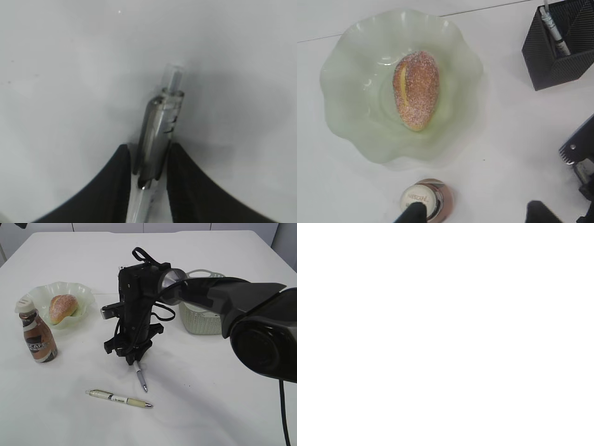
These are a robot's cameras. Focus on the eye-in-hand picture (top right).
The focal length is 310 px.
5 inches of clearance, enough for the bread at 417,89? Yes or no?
yes
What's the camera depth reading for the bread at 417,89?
16.1 inches
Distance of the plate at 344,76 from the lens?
17.4 inches
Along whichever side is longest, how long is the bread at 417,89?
4.3 inches
